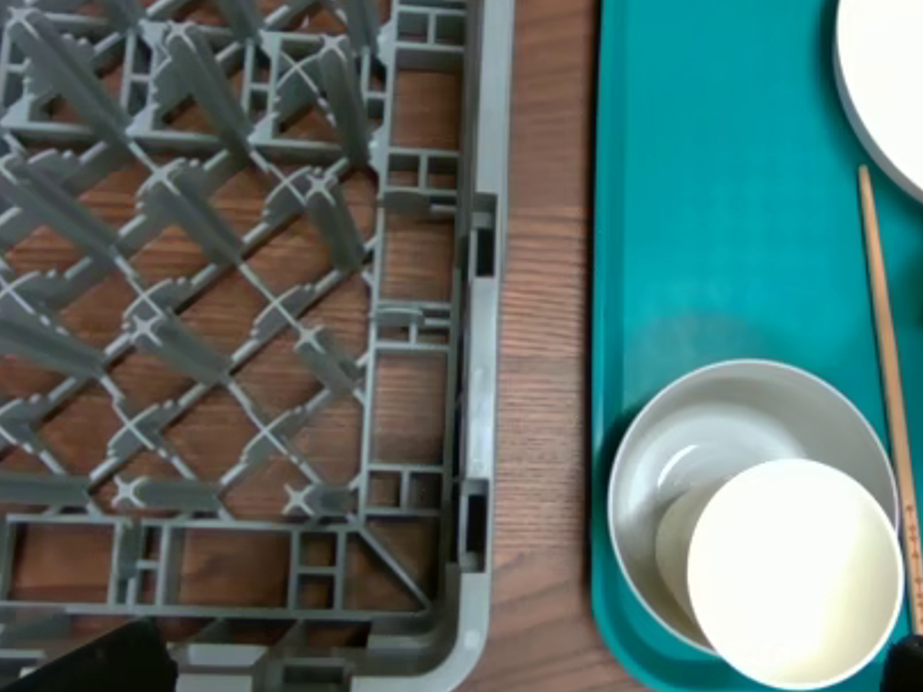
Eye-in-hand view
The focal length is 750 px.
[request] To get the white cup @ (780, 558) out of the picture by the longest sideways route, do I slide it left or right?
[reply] Left
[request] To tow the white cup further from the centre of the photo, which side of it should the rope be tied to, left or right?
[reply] Right
